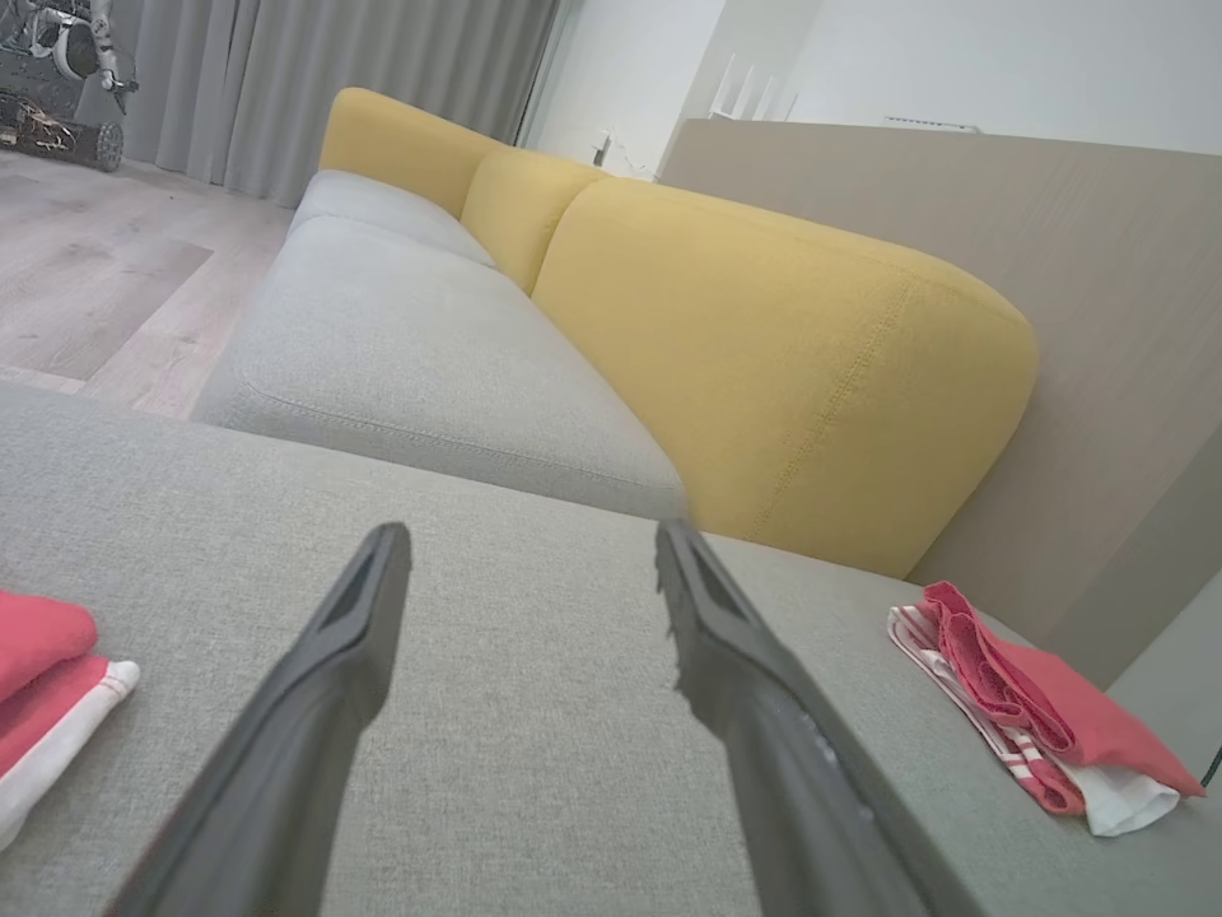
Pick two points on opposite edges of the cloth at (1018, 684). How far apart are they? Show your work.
Physical span ≈ 17.9 cm
Endpoints: (937, 629), (1167, 786)
Span in pixels = √((1167 − 937)² + (786 − 629)²) = 278 px
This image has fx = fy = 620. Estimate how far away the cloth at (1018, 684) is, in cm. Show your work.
Depth = focal length × physical span ÷ span in pixels = 620 × 17.9 ÷ 278 = 39.9 cm
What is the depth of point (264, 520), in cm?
34.0
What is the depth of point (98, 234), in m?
1.853
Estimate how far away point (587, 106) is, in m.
2.467
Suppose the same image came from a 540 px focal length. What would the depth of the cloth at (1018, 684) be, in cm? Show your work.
Depth = focal length × physical span ÷ span in pixels = 540 × 17.9 ÷ 278 = 34.8 cm
